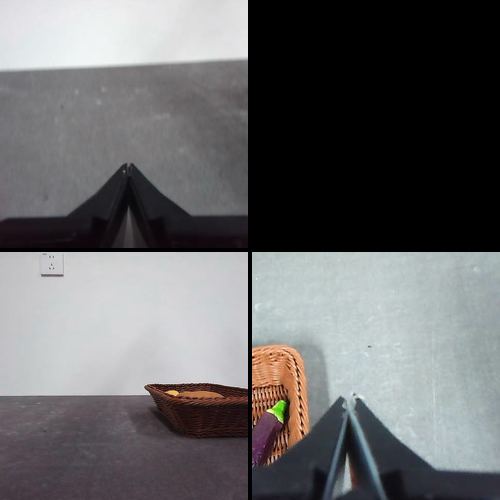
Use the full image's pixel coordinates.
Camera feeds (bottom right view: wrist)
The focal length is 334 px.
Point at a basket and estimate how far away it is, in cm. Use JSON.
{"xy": [298, 386], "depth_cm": 40.1}
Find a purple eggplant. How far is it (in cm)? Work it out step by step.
Position in the image: (259, 437)
Opposite edges: (252, 429), (273, 444)
Apparent span = sqrt((273 - 252)^2 + (444 - 429)^2) = 26 px
Real span: about 3.1 cm
Distance from the camera = focal length * real span / apparent span = 334 * 3.1 / 26 = 39.8 cm
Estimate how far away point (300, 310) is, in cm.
52.0
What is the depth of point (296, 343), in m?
0.494
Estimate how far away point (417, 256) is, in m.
0.562
